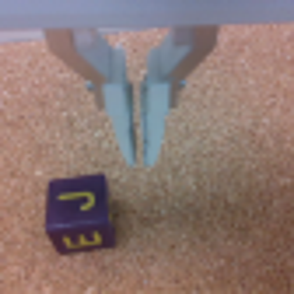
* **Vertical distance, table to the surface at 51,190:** 3.5 cm
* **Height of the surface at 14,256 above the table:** 0.0 cm
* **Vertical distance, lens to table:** 22.0 cm
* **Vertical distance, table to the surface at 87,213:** 3.3 cm
